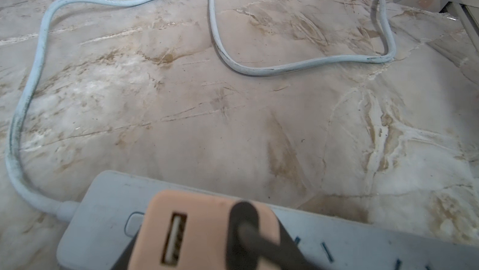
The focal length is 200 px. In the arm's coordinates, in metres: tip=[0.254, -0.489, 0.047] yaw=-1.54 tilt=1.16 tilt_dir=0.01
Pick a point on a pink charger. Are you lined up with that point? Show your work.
Pink charger: pixel (196, 218)
Going straight down, the gripper lands at: (213, 221)
Error right in the picture: about -0.007 m
Error up in the picture: about -0.007 m
Picture right, in the arm's axes = (cos(yaw), sin(yaw)) = (cos(-1.54), sin(-1.54)) = (0.031, -1.000)
Picture up, in the arm's axes = (-sin(yaw), cos(yaw)) = (1.000, 0.031)
Move = error right * picture right + error up * picture up = -0.007 * (0.031, -1.000) + (-0.007) * (1.000, 0.031) = (-0.007, 0.007) m
Goal = tip + move = (0.254, -0.489) + (-0.007, 0.007) = (0.247, -0.482) m
Length of the move = sqrt((-0.007)^2 + 0.007^2) = 0.010 m
Lined up (within 0.02 m)? 0.010 < 0.02, so yes
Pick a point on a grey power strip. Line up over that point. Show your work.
Grey power strip: pixel (108, 200)
Going straight down, the gripper lands at: (213, 221)
Error right in the picture: about -0.056 m
Error up in the picture: about 0.011 m
Picture right, in the arm's axes = (cos(yaw), sin(yaw)) = (cos(-1.54), sin(-1.54)) = (0.031, -1.000)
Picture up, in the arm's axes = (-sin(yaw), cos(yaw)) = (1.000, 0.031)
Move = error right * picture right + error up * picture up = -0.056 * (0.031, -1.000) + 0.011 * (1.000, 0.031) = (0.009, 0.056) m
Goal = tip + move = (0.254, -0.489) + (0.009, 0.056) = (0.263, -0.433) m
Length of the move = sqrt(0.009^2 + 0.056^2) = 0.057 m
Lined up before the move (within 0.02 m)? 0.057 >= 0.02, so no
